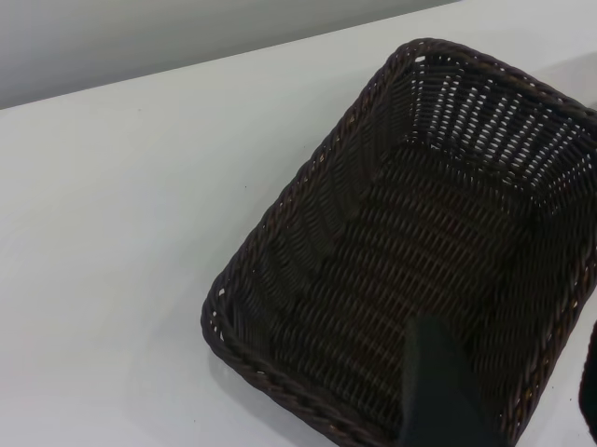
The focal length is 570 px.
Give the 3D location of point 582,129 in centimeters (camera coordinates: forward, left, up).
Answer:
(46.9, -22.6, 8.2)

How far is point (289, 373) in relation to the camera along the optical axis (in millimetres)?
451

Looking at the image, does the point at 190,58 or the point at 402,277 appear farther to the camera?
the point at 190,58

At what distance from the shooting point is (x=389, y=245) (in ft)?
1.642

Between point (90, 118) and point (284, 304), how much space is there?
310 mm

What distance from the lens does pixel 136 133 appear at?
1.953ft

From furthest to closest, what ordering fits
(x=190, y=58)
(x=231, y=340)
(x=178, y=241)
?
(x=190, y=58), (x=178, y=241), (x=231, y=340)

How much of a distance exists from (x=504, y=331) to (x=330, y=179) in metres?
0.178

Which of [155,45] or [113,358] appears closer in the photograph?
[113,358]

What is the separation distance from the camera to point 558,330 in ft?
1.237

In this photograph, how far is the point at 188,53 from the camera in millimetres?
732

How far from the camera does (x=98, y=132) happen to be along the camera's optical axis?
0.598m

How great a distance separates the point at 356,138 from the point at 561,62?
0.299 m

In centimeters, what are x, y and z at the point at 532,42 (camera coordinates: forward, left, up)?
(64.9, -25.5, 21.2)

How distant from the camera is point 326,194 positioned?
0.472 metres

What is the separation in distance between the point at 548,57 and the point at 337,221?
33.2cm

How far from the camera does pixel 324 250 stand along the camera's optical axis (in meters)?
0.492

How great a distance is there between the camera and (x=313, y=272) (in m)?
0.487

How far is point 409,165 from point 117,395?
0.330 metres

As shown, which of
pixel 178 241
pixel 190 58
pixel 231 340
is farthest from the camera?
pixel 190 58

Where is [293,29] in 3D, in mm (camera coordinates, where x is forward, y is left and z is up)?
(745, 15, 262)

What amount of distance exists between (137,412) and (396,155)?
326 millimetres
